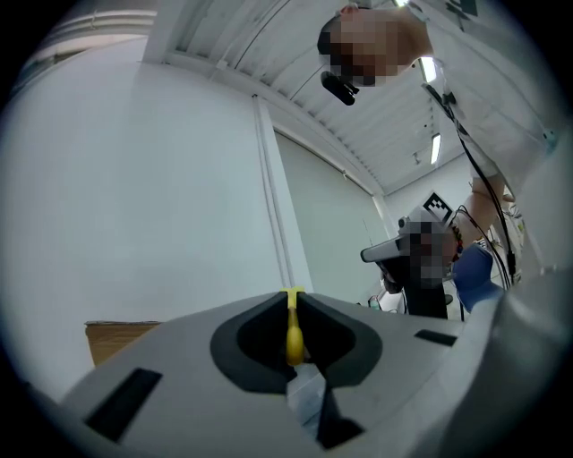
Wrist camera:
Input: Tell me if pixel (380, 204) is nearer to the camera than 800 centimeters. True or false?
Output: True.
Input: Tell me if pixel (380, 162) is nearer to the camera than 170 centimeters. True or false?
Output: False.
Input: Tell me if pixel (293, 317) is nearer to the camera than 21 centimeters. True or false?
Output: True.
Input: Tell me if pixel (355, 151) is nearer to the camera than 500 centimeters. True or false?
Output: True.
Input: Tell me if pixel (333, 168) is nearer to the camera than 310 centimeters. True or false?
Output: True.
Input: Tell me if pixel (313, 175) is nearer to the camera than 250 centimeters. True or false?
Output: True.
